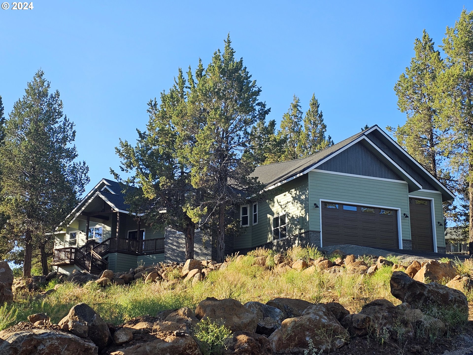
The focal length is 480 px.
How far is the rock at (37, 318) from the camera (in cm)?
689.5
